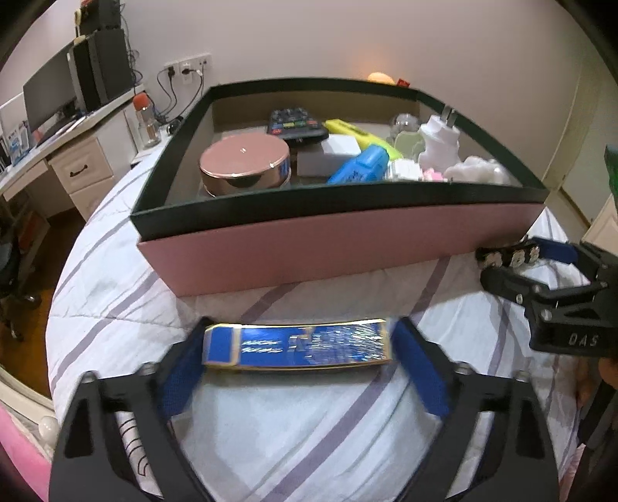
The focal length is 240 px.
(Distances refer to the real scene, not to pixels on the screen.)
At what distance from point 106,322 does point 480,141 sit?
1.115ft

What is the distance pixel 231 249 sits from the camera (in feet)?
0.310

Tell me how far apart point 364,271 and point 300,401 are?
74 mm

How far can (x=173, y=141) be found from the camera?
0.118m

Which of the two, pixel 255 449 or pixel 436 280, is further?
pixel 436 280

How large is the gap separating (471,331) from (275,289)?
0.112 m

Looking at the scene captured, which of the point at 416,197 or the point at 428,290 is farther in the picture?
the point at 428,290

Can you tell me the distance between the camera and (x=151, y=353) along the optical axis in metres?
0.093

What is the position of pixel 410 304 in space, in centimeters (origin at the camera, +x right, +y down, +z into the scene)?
(5.7, 2.7, 11.5)

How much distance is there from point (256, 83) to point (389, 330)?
0.274 meters

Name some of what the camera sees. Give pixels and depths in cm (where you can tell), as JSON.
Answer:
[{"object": "remote", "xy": [296, 124], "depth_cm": 15.8}, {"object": "clip", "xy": [510, 261]}, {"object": "monitor", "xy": [46, 97]}, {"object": "rose-gold round tin", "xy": [243, 162], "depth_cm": 9.7}]

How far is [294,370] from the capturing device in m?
0.088

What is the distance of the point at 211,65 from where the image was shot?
808 millimetres

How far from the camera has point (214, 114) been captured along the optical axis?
226 millimetres

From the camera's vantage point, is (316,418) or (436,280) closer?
(316,418)

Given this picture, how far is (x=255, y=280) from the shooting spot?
0.114m

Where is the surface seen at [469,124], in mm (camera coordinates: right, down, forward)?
(178, -138, 179)

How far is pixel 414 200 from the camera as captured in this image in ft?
0.304
